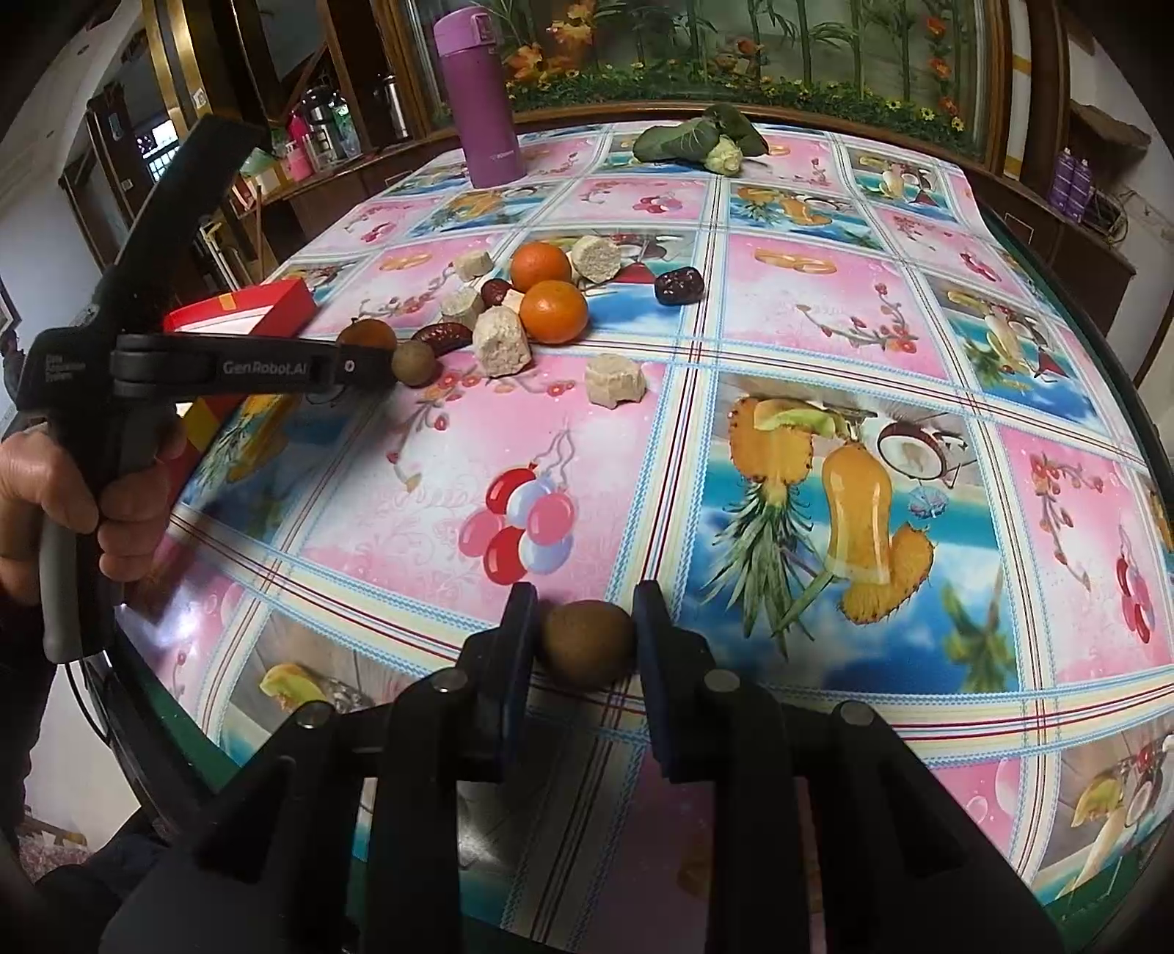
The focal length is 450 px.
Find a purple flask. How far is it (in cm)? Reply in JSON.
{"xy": [503, 153], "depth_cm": 38.5}
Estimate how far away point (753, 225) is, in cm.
27.0
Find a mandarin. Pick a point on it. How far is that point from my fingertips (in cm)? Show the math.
Where the fingertips would meet: pixel (585, 608), depth ~ 12.9 cm
Mandarin: pixel (552, 312), depth ~ 19.0 cm
Forward = object depth - fingertip depth = 19.0 - 12.9 = 6.1 cm
Right of the fingertips ~ -1.4 cm
Down from the fingertips ~ -11.2 cm
Total distance = sqrt(forward**2 + right**2 + down**2) = sqrt(6.1**2 + (-1.4)**2 + (-11.2)**2) = 12.8 cm
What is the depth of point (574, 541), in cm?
14.3
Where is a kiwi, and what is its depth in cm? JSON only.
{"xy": [413, 362], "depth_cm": 19.4}
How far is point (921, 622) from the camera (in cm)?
10.5
